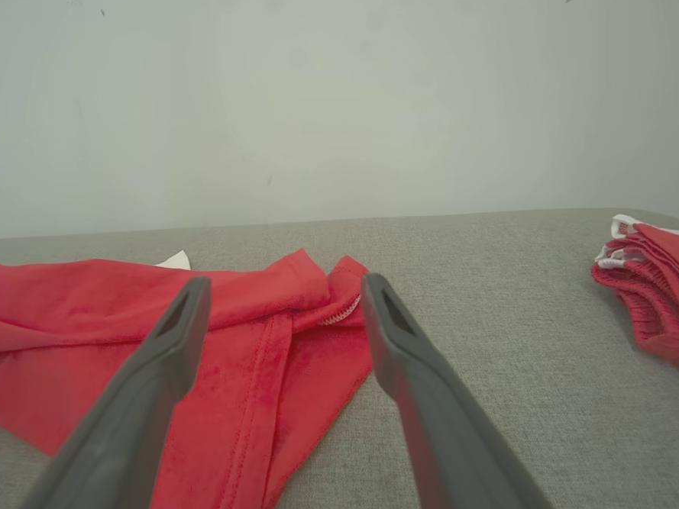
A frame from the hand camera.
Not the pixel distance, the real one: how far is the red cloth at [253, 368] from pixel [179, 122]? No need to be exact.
45 cm
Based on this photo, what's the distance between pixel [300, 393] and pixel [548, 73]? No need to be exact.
52 cm
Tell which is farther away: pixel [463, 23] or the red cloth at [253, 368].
pixel [463, 23]
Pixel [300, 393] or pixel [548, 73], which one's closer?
pixel [300, 393]
